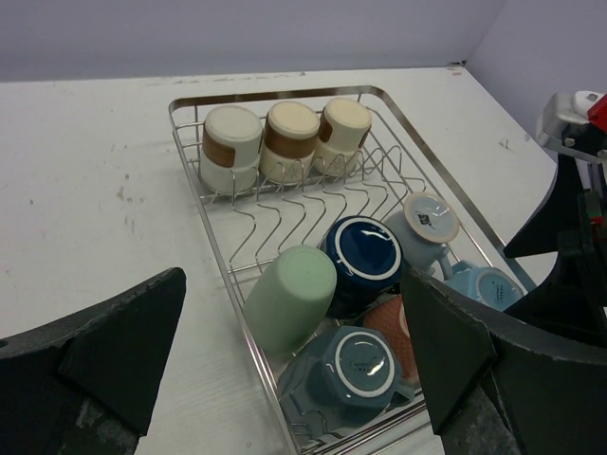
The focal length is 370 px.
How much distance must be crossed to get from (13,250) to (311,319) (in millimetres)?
326

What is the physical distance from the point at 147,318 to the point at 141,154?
17.28 inches

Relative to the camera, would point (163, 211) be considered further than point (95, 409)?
Yes

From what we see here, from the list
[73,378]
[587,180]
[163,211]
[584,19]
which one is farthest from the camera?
[584,19]

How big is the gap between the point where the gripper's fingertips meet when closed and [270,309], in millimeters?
170

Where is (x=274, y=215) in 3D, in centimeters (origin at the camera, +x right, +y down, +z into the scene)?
(-4.7, -2.0, 49.5)

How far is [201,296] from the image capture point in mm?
409

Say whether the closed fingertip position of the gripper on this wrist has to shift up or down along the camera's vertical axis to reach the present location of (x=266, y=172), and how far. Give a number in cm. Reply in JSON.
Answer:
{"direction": "up", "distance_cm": 10.0}

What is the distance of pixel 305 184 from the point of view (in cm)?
53.5

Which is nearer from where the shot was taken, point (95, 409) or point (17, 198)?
point (95, 409)

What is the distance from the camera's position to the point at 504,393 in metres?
0.07

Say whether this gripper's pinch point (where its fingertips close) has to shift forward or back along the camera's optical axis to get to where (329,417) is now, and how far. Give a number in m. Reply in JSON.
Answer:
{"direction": "forward", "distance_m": 0.121}

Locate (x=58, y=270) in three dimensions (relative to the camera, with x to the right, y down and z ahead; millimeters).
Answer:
(-264, 42, 384)

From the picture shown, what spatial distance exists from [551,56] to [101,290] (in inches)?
36.48

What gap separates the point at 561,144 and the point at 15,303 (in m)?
0.48

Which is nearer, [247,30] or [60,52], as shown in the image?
[60,52]

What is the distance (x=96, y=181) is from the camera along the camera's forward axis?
456mm

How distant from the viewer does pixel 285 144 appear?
444 millimetres

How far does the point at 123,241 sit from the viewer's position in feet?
1.38

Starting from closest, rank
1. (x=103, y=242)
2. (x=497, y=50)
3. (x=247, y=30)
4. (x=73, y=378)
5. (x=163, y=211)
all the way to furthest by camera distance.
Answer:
(x=73, y=378) → (x=103, y=242) → (x=163, y=211) → (x=247, y=30) → (x=497, y=50)

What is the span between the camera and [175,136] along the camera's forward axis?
409 mm

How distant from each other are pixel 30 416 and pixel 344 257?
0.961 ft

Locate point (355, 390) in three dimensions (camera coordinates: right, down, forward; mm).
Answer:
(31, 110, 253)

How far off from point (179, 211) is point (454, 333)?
421mm

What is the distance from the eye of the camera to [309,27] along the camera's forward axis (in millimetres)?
668

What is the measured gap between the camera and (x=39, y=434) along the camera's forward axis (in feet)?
0.23

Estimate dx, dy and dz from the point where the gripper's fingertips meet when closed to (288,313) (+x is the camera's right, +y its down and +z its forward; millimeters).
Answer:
(-9, 42, 151)
